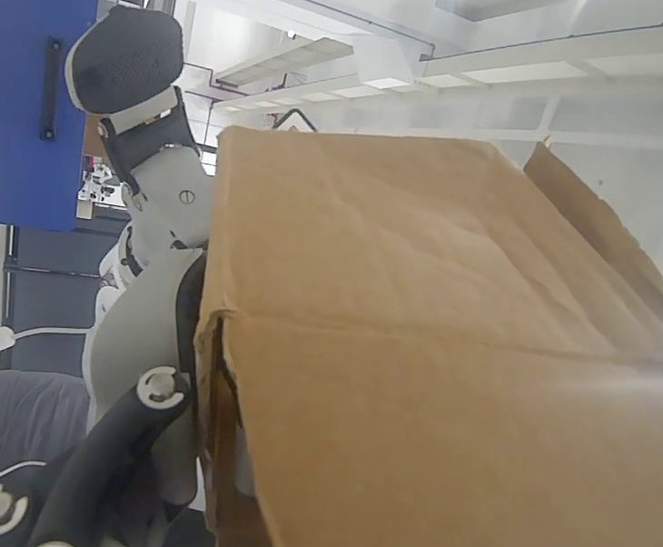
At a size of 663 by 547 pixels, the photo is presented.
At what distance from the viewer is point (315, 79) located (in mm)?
7632

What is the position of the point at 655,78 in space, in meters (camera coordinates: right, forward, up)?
(3.239, 5.133, 1.961)

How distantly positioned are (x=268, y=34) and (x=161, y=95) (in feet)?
26.311

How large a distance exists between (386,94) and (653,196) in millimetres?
3758

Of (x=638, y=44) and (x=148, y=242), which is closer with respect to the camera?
(x=148, y=242)

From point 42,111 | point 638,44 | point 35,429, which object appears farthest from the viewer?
point 638,44

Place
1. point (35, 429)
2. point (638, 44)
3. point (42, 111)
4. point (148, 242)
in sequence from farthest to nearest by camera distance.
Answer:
point (638, 44) → point (35, 429) → point (42, 111) → point (148, 242)

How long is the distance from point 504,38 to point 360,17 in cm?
190.1

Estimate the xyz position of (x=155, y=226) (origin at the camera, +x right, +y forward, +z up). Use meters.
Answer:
(-0.096, 0.231, 0.027)

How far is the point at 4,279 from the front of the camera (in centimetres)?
431.6

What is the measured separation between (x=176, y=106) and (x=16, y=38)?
0.500 meters

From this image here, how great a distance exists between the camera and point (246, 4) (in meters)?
6.106

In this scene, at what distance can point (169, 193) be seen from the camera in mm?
225

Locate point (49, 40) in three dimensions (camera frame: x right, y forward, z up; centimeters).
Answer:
(-37.8, 52.8, 32.6)

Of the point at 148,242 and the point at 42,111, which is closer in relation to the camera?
the point at 148,242

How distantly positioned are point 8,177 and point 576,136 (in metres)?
6.298

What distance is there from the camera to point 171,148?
0.740 feet

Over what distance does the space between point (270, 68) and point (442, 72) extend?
9.338ft

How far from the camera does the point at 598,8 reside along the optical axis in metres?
5.130

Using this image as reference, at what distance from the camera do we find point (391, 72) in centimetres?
652.3

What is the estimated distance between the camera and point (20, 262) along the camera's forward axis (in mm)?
4387

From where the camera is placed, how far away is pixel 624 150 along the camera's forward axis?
17.869ft
